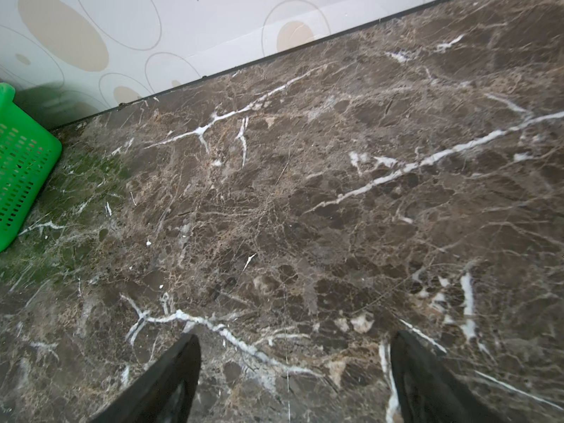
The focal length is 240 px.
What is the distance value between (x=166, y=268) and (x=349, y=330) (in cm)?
19.5

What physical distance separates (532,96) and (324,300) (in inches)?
9.13

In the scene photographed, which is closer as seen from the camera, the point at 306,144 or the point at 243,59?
the point at 306,144

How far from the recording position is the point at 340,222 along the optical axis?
0.205 meters

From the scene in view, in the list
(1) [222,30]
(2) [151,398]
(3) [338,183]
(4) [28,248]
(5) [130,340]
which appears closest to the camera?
(2) [151,398]

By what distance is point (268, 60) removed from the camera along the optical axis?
1.086 feet

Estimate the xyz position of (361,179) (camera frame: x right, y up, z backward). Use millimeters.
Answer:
(74, 27, -212)

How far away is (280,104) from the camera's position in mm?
289

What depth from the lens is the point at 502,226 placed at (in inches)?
6.21

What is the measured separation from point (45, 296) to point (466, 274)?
0.458 metres

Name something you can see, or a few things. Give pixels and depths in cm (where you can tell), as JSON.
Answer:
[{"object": "basket", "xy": [2, 175]}, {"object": "brown marble table", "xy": [323, 201], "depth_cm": 21.9}]

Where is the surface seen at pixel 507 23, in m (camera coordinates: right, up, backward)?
(0.218, 0.170, -0.213)

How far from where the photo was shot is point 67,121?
0.538 metres

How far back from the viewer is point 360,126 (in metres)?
0.234

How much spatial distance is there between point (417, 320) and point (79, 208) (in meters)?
0.446

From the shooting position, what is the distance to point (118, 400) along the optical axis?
2.61 inches

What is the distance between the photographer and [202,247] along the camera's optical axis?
0.828 feet

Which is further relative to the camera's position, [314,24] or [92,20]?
[92,20]
